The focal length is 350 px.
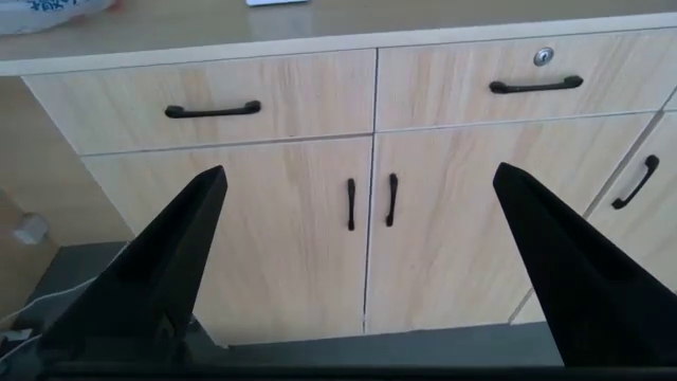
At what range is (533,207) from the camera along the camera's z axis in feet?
0.336

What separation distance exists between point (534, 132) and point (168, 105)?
483 millimetres

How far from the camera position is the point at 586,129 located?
49.8 cm

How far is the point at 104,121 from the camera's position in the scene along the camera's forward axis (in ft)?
1.325

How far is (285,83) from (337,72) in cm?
6.0

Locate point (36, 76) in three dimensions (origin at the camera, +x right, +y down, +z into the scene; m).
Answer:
(-0.312, -0.120, 0.355)

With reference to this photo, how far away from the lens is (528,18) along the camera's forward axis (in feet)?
1.183

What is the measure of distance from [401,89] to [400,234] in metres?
0.319

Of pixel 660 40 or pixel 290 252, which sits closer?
pixel 660 40

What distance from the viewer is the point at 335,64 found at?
37.3 centimetres

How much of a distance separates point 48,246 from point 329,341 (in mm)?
1141

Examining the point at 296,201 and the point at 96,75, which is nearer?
the point at 96,75

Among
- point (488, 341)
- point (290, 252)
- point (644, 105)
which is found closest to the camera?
point (644, 105)

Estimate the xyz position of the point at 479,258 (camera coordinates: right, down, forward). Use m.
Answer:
(0.313, 0.147, 0.763)

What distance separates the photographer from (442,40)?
14.34 inches

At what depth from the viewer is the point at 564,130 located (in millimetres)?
494

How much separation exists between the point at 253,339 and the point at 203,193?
1065 mm

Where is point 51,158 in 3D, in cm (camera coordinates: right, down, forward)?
(-86.9, -10.4, 104.0)

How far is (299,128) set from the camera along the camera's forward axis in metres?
0.436

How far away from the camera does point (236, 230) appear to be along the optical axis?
597 millimetres

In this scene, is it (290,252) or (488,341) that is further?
(488,341)

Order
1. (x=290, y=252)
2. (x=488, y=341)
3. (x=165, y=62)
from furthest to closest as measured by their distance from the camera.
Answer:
1. (x=488, y=341)
2. (x=290, y=252)
3. (x=165, y=62)

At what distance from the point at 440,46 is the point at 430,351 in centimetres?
93.4
